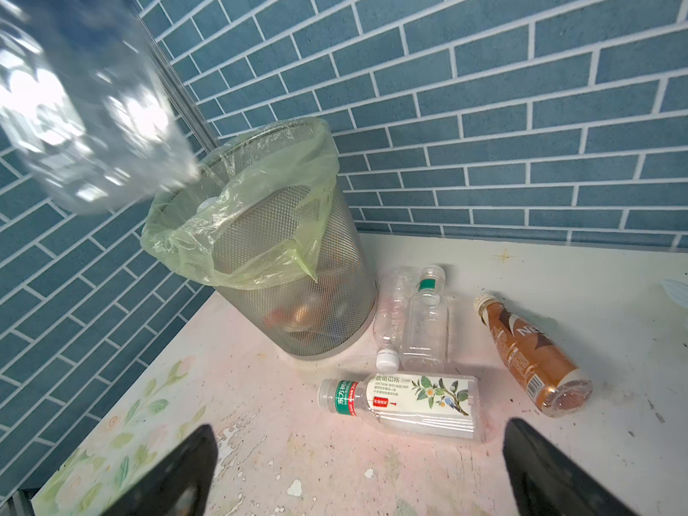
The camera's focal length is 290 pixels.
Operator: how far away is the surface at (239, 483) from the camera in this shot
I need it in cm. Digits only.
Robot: 40.3
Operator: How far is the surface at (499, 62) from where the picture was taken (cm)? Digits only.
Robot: 37.2
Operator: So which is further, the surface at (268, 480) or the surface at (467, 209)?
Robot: surface at (467, 209)
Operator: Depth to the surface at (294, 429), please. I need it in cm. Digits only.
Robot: 42.4
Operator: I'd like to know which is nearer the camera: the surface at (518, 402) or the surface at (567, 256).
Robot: surface at (518, 402)
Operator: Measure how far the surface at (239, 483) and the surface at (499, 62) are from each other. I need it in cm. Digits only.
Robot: 63.2
